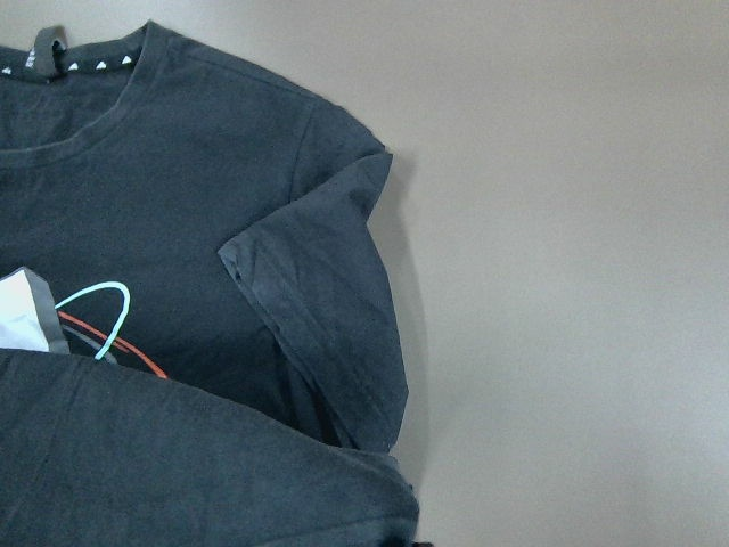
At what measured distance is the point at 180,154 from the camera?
1.310 feet

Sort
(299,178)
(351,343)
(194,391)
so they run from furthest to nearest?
(299,178), (351,343), (194,391)

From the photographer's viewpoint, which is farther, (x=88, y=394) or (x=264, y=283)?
(x=264, y=283)

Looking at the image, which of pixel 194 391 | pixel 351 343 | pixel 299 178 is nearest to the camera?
pixel 194 391

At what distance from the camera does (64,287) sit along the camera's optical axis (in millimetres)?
380

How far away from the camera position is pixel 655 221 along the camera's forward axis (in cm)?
39.4

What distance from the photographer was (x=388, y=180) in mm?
403

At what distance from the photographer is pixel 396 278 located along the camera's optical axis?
38.9 centimetres

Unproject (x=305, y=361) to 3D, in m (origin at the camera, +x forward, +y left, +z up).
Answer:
(0.368, 0.042, -0.063)

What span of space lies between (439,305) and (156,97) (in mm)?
268

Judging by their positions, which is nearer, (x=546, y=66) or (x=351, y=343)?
(x=351, y=343)

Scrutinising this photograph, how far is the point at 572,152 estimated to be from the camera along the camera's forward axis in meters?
0.404

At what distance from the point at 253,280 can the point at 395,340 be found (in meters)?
0.110

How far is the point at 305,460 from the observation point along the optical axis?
0.828 ft

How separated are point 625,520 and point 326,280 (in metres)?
0.263

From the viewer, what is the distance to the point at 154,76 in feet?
1.337

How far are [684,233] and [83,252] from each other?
0.442 m

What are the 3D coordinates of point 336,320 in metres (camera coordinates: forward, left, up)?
(0.375, 0.021, -0.035)

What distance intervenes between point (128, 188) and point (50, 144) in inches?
2.72

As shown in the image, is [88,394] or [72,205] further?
[72,205]

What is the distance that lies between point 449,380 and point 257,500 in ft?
0.560

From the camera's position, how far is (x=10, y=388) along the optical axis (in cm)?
29.4

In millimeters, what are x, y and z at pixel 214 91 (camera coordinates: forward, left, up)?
(410, 118, 140)
